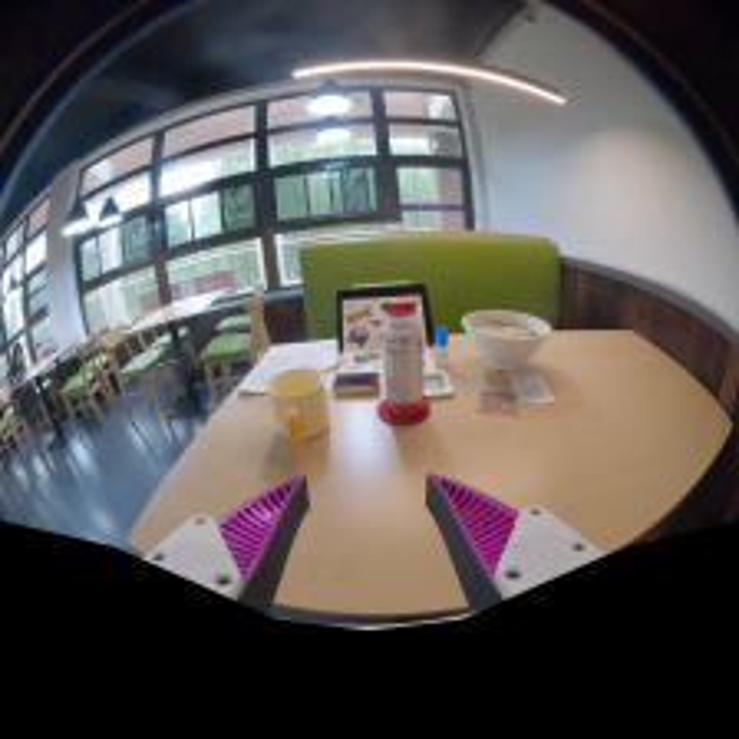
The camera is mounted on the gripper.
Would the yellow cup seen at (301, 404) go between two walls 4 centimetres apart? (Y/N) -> N.
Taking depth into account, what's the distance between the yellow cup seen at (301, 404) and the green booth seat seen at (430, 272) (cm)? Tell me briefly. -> My estimate is 100.8 centimetres.
